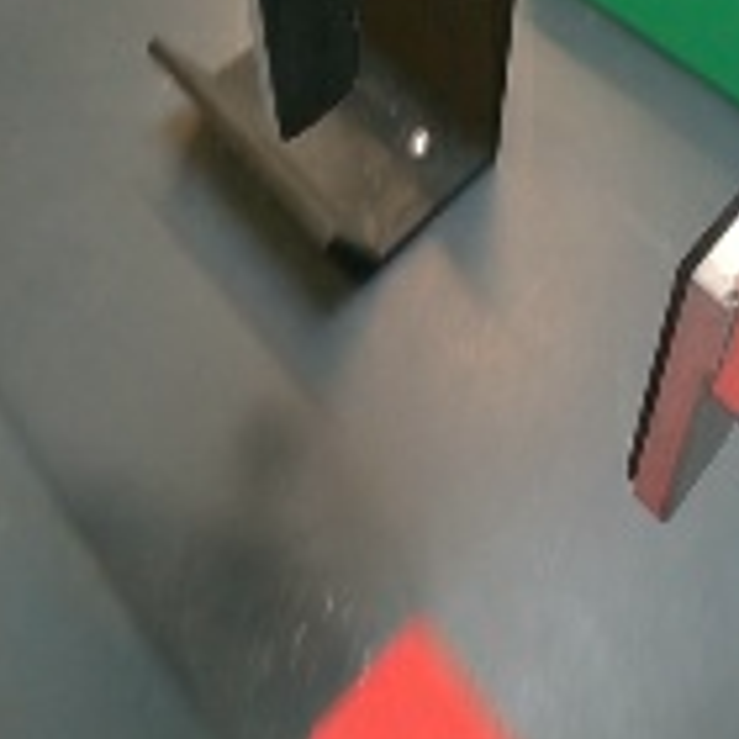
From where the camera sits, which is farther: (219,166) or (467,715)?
(219,166)

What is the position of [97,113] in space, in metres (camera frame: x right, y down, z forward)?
(-0.129, -0.091, 0.406)

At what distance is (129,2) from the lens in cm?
44.3

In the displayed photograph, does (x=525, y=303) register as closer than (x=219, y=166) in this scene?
Yes

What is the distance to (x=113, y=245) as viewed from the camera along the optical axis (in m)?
0.369

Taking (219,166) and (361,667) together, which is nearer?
(361,667)

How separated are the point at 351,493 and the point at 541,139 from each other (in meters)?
0.170

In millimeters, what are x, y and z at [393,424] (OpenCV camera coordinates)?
(10, 17, 325)

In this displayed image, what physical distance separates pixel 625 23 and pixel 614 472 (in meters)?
0.210

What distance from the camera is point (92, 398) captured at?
1.094 feet

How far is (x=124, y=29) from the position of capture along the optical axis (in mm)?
434

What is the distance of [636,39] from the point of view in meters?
0.428

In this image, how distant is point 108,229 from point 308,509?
14.1 centimetres

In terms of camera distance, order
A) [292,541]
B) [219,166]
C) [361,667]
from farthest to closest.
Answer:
[219,166] → [292,541] → [361,667]

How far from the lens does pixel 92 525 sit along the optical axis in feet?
1.015

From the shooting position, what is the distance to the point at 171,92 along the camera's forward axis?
41.2cm

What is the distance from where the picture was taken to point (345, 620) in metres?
0.290

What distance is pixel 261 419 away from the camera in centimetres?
32.8

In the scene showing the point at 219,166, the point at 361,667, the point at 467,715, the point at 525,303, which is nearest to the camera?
the point at 467,715

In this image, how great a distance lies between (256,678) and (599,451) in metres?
0.145

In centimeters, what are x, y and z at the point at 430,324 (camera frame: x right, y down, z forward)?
(2.6, -1.4, 34.7)

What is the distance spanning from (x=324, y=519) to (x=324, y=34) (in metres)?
0.177

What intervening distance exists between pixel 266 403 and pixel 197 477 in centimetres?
3.5
